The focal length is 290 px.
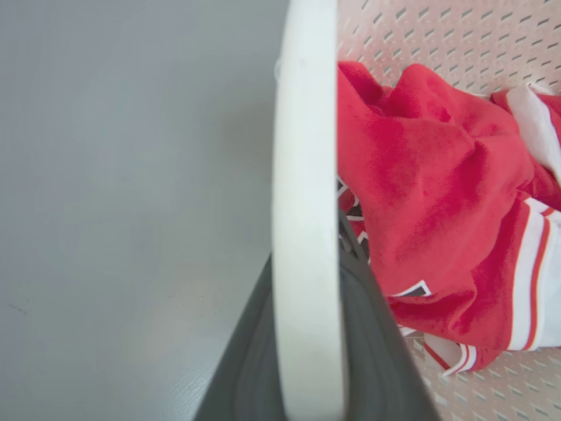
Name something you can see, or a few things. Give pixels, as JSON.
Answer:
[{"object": "blurred white loop handle", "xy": [304, 233]}]

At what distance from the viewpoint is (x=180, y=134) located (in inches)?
9.25

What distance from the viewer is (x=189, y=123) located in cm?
23.4

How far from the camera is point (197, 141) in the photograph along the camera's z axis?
0.234 meters

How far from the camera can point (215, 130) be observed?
0.233 meters

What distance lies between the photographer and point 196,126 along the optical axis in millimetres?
234
